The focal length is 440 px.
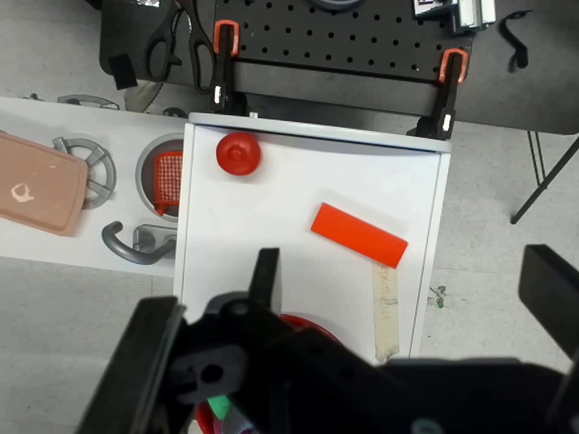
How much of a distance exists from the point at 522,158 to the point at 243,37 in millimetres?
937

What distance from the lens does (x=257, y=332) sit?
105 millimetres

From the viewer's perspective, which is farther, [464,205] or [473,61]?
[464,205]

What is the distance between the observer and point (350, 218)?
0.419 meters

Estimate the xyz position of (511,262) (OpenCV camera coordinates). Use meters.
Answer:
(0.625, 0.128, 1.202)

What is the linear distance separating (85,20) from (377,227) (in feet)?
3.968

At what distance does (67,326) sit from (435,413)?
1550 mm

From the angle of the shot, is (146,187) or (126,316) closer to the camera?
(146,187)

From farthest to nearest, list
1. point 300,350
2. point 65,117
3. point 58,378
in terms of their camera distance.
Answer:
point 58,378 → point 65,117 → point 300,350

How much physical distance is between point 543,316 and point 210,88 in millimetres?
477

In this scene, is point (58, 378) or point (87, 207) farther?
point (58, 378)

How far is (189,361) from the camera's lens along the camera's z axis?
11.1cm

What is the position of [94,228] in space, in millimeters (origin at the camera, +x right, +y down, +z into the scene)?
(-367, 22, 871)

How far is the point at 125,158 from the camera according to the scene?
0.847m

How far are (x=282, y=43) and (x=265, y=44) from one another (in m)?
0.020

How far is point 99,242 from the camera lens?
0.873 metres

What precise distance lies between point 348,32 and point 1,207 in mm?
720

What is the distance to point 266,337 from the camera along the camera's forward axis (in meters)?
0.100

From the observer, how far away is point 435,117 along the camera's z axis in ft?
1.646

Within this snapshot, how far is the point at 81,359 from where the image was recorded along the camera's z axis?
142.7cm

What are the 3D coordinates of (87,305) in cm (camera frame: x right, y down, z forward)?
(-61.2, 27.0, 140.2)

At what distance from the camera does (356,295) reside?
440mm

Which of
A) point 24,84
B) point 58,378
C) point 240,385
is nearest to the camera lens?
point 240,385
